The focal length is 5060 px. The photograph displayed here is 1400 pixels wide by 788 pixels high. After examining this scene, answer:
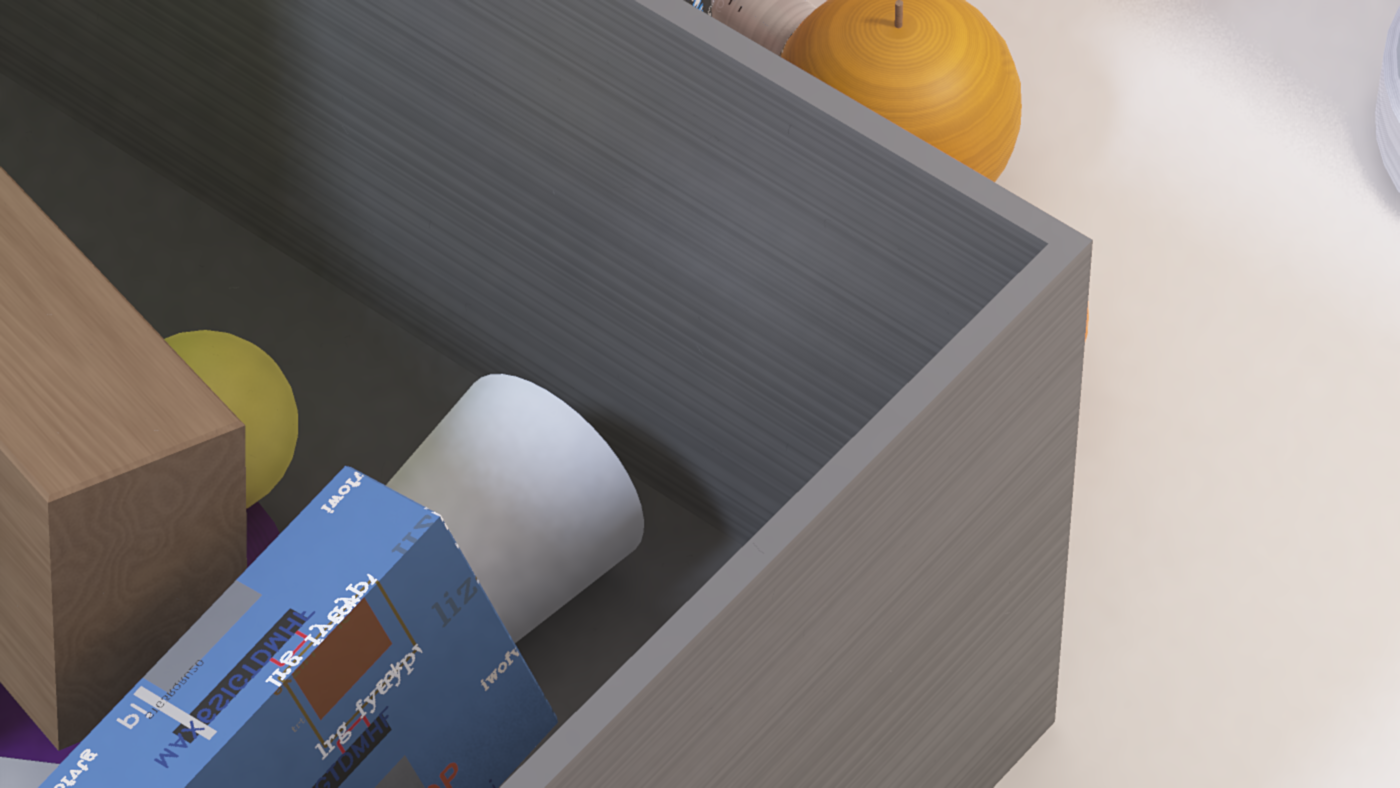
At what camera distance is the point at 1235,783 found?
1.498 metres

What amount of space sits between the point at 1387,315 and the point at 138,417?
1.565 feet

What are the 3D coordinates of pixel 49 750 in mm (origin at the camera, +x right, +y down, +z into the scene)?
(-193, 106, 1500)

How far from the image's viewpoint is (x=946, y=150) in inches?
62.44

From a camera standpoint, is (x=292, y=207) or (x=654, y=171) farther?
(x=292, y=207)

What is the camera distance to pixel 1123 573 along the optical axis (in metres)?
1.547

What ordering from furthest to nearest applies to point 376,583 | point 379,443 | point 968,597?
1. point 379,443
2. point 968,597
3. point 376,583

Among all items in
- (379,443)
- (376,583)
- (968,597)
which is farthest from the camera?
(379,443)

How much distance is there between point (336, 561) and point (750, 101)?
18.9 centimetres

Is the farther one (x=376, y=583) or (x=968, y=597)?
(x=968, y=597)

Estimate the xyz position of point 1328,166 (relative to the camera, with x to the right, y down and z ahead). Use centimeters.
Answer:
(20.5, -7.4, 165.1)

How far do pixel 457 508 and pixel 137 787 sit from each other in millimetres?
232

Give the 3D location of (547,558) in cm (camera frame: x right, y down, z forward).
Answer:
(-4.5, 4.8, 148.8)

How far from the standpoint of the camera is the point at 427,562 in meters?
1.298

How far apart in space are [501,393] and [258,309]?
138 mm

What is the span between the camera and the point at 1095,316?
1612mm

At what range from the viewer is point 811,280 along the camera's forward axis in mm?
1430

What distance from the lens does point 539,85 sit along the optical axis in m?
1.460

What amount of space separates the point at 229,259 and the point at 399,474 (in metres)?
0.156

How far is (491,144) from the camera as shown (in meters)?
1.498

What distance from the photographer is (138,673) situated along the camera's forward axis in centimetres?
133.5

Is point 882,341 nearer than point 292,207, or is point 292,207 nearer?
point 882,341

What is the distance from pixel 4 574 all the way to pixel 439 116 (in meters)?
0.249
